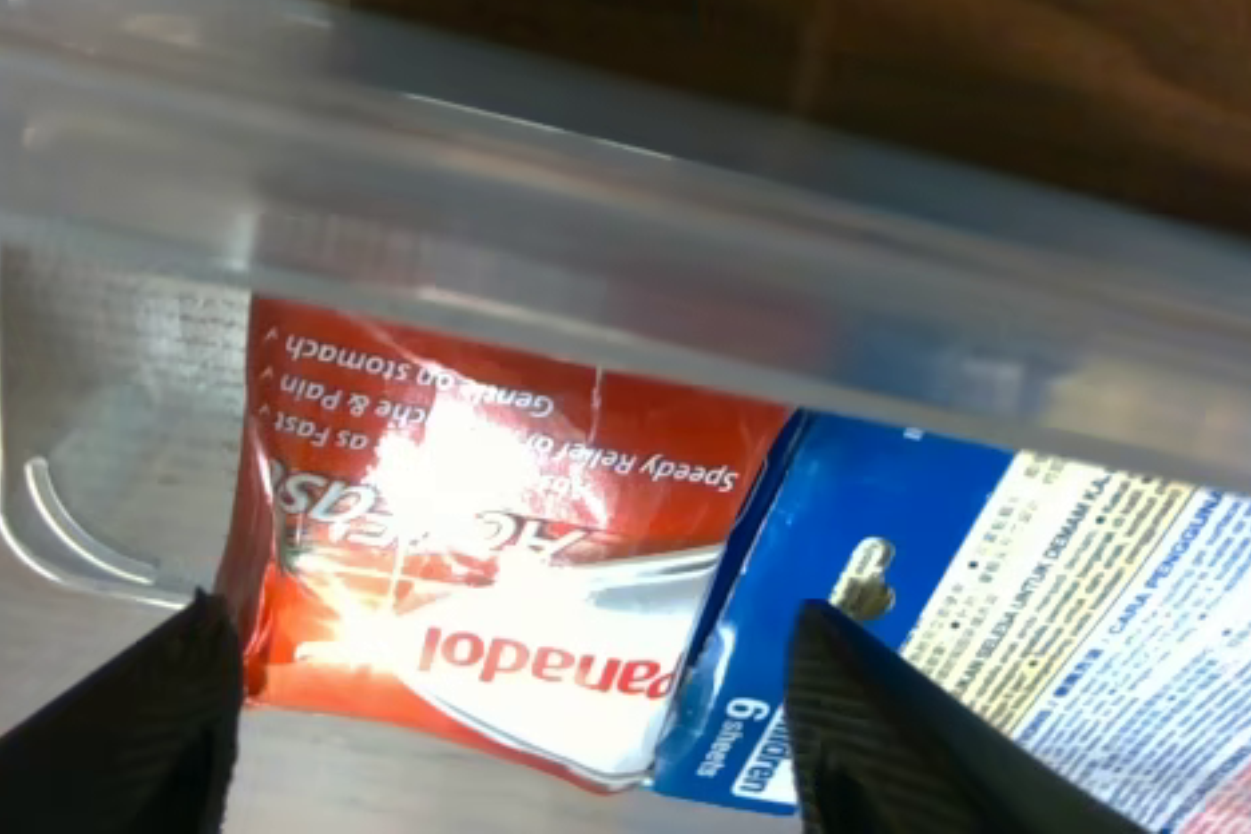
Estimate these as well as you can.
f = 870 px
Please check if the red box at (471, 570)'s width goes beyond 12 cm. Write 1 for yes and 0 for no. 0
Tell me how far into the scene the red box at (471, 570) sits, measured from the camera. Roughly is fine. Looks like 11 cm.
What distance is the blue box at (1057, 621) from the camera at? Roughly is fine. 13 cm, roughly.
